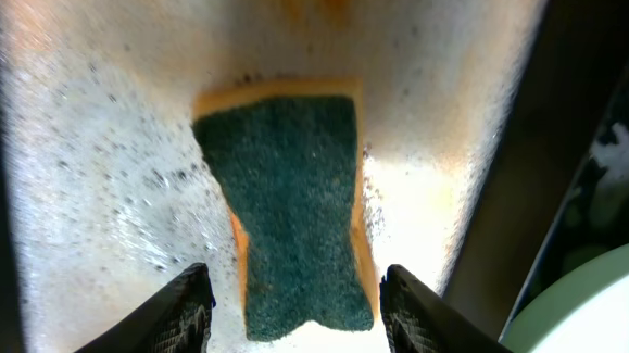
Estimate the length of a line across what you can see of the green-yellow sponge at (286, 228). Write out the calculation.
True span ≈ 8.8 cm
Edges: (275, 79), (295, 329)
Apparent span = √((295 - 275)² + (329 - 79)²) = 251 px
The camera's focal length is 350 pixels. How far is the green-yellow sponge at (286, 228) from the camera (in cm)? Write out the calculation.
Depth = focal length × true span / apparent span = 350 × 8.8 / 251 = 12.3 cm
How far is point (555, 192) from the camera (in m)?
0.121
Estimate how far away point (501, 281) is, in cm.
12.9
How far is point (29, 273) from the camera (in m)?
0.147
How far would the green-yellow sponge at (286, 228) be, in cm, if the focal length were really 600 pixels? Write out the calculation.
Depth = focal length × true span / apparent span = 600 × 8.8 / 251 = 21.0 cm
